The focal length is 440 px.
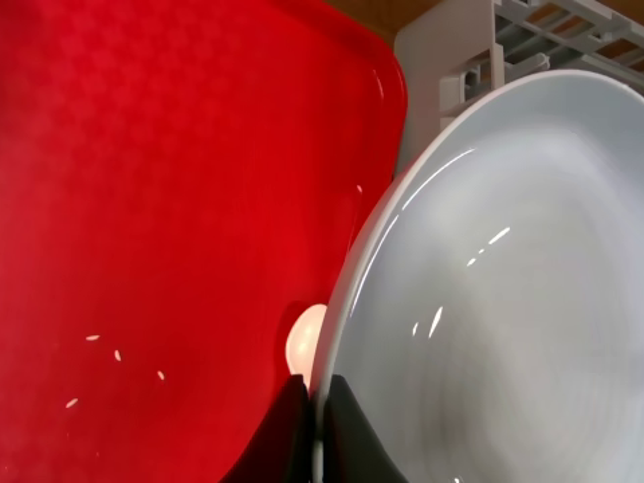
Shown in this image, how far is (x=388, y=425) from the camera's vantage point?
11.8 centimetres

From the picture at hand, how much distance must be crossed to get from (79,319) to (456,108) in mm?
280

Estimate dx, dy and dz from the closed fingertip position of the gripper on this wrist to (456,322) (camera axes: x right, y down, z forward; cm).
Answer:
(4.2, -0.9, 3.6)

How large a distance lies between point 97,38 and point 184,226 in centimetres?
12.7

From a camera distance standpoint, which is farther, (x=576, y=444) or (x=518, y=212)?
(x=576, y=444)

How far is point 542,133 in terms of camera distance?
0.137 metres

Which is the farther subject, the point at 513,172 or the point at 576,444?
the point at 576,444

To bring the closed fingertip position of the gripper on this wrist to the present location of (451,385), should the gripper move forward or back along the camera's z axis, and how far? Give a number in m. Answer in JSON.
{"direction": "forward", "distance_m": 0.034}

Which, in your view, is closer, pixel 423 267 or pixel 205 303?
pixel 423 267

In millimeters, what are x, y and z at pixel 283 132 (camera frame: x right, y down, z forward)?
(-28, -80, 318)

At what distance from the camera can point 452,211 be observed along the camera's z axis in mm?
128

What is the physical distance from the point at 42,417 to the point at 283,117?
0.789 feet

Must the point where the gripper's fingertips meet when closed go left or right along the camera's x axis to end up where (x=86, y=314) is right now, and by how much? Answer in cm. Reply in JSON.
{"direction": "left", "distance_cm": 13.5}

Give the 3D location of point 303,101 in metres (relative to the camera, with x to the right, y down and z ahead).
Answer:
(-0.014, -0.106, 0.328)

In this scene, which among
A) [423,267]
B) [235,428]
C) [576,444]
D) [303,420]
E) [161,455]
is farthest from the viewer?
[235,428]

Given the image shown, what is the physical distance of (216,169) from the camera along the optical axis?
29.3 centimetres

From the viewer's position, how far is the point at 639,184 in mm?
156

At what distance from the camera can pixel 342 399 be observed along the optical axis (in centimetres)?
7.9

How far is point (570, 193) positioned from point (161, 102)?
0.241 meters

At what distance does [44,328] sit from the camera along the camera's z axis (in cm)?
24.0

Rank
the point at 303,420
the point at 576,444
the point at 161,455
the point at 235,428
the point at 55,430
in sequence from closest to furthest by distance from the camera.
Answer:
the point at 303,420
the point at 576,444
the point at 55,430
the point at 161,455
the point at 235,428

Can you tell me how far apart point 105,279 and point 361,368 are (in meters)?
0.200

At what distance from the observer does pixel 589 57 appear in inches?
15.84

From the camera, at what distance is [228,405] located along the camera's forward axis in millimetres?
282

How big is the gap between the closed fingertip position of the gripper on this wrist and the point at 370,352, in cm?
2.4

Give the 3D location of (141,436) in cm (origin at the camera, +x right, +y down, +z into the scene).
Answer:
(-10.8, 11.6, 25.7)

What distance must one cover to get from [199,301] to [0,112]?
15.5 cm
